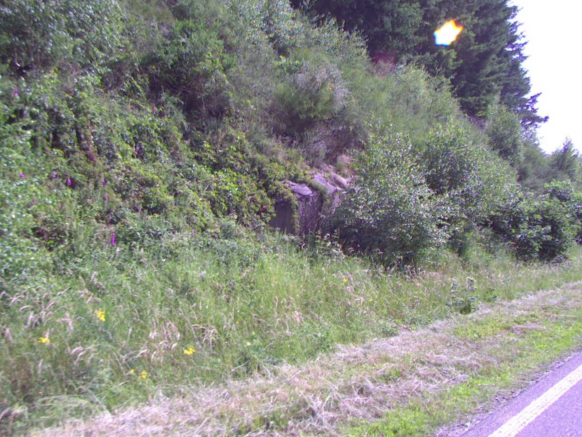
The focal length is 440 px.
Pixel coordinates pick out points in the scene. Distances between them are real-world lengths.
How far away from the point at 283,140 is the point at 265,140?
1.06 metres

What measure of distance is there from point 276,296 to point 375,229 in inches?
189

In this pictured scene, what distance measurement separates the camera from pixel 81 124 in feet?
24.7

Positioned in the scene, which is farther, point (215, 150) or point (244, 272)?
point (215, 150)

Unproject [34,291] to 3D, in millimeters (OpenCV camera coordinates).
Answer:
(-2748, 752, 4368)

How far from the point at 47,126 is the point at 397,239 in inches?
317

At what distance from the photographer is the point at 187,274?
253 inches

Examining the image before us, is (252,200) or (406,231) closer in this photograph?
(252,200)

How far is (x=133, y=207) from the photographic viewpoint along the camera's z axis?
7.81 m

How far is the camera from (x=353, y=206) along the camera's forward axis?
11.5 metres

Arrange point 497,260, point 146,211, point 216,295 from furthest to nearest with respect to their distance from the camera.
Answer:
1. point 497,260
2. point 146,211
3. point 216,295

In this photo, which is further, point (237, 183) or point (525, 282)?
point (525, 282)

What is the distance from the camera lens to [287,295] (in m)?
7.36

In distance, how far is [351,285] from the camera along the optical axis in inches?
294

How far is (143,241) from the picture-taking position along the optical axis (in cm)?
701

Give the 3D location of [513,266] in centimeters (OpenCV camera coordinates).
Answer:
(705, 149, 1494)

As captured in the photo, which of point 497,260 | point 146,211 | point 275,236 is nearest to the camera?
point 146,211

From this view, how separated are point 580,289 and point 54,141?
13176 millimetres

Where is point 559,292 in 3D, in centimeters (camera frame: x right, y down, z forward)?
(686, 183, 1213)

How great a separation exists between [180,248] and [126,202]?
52.1 inches

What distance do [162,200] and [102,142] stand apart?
153 cm

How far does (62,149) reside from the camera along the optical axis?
7417mm

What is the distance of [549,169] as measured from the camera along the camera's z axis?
32572 mm
